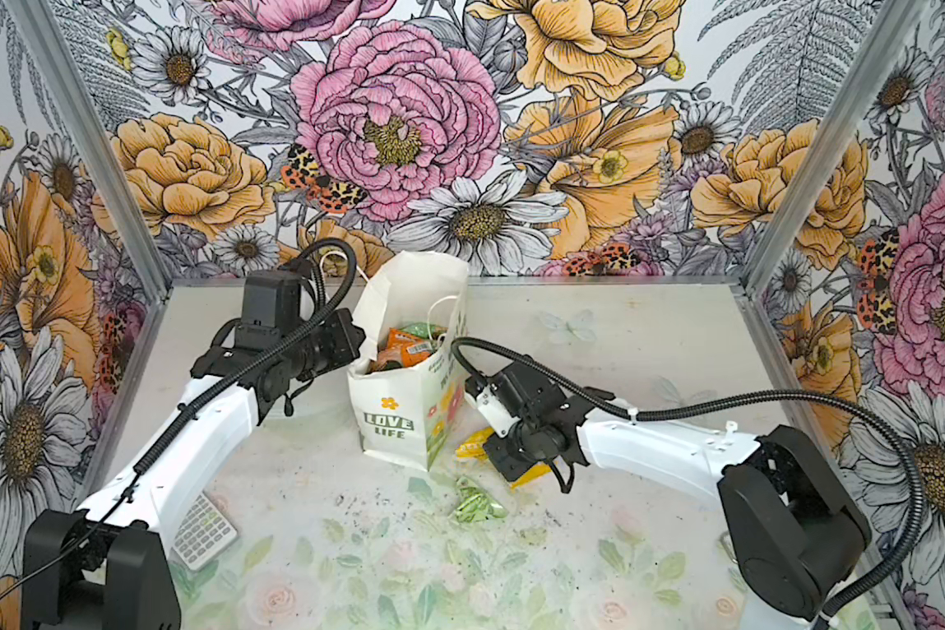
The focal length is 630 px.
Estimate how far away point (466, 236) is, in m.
1.201
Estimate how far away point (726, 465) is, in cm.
51.7
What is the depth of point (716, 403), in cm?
56.8
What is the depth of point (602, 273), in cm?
127.9
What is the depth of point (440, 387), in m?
0.858
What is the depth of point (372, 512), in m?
0.938
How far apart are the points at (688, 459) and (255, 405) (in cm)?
40.4
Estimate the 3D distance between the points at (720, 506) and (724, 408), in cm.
8.9
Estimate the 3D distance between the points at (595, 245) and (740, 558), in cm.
79.6
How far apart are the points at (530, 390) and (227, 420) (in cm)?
35.1
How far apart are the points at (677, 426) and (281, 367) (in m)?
0.393
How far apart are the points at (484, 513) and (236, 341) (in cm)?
45.0
